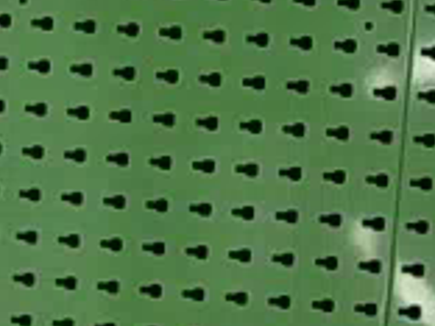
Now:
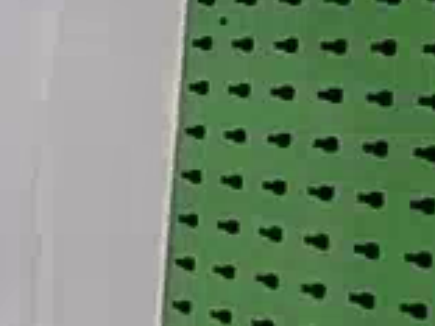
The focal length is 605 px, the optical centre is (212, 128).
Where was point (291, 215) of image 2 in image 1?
[90, 180]
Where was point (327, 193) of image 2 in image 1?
[122, 162]
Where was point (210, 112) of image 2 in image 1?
[10, 88]
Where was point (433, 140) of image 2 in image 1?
[212, 111]
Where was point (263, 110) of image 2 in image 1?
[62, 86]
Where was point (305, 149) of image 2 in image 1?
[103, 120]
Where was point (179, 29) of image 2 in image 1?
out of view
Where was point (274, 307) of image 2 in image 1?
[76, 264]
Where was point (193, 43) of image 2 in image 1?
out of view
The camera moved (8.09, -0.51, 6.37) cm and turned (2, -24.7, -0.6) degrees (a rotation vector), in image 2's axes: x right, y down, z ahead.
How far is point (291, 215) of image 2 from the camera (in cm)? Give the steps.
Match in image 1: (90, 180)
Lens distortion: small
Corrected for the turn = (90, 180) rotated by (-2, 24.7, 0.6) degrees = (354, 202)
Disparity in x = 354 - 291 = 63 px
Pixels from centre = 354 - 212 = 142 px
Depth = (focal length * move right - pixels from centre * move ahead) / disparity = (605 * 8.09 - 142 * 6.37) / 63 = (4894.45 - 904.54) / 63 = 3989.91 / 63 = 63.3 cm
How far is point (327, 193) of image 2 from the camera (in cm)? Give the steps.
Match in image 1: (122, 162)
Lens distortion: small
Corrected for the turn = (122, 162) rotated by (-2, 24.7, 0.6) degrees = (388, 185)
Disparity in x = 388 - 327 = 61 px
Pixels from centre = 388 - 212 = 176 px
Depth = (focal length * move right - pixels from centre * move ahead) / disparity = (605 * 8.09 - 176 * 6.37) / 61 = (4894.45 - 1121.12) / 61 = 3773.33 / 61 = 61.9 cm
